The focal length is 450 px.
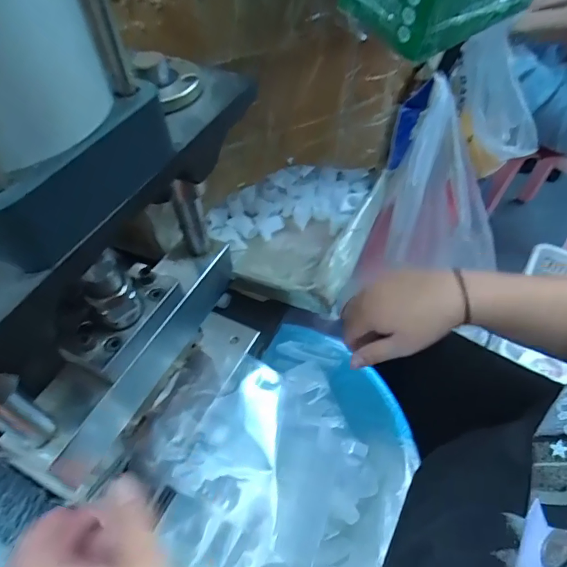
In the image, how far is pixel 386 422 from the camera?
0.584 meters

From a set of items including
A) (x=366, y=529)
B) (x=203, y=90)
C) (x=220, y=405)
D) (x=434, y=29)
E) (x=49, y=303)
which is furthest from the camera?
(x=366, y=529)

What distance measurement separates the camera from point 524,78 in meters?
0.909

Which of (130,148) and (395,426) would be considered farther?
(395,426)

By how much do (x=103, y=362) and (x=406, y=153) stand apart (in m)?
0.434

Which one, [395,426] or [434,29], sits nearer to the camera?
[434,29]

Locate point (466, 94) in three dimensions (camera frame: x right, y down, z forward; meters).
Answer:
(0.217, -0.224, 0.531)

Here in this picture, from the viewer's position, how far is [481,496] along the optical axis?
35.3cm

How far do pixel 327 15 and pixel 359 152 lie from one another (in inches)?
6.62

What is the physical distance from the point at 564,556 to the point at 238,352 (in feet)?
1.008

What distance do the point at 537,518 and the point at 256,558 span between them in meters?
0.309

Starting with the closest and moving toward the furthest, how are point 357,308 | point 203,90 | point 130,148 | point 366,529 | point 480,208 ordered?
point 130,148
point 203,90
point 357,308
point 366,529
point 480,208

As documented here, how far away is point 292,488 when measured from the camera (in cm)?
56.0

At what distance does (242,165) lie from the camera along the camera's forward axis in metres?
0.471

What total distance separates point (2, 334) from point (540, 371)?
0.639 m

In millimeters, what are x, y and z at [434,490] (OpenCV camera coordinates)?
(129, 177, 382)

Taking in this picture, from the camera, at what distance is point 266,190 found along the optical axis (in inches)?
22.20

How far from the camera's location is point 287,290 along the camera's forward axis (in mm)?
452

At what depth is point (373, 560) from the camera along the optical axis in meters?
0.494

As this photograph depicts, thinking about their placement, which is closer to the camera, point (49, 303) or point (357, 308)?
point (49, 303)

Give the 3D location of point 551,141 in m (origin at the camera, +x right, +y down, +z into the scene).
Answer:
(0.568, -0.302, 0.947)

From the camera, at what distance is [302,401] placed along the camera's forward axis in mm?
606

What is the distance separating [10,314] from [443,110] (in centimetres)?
51.2
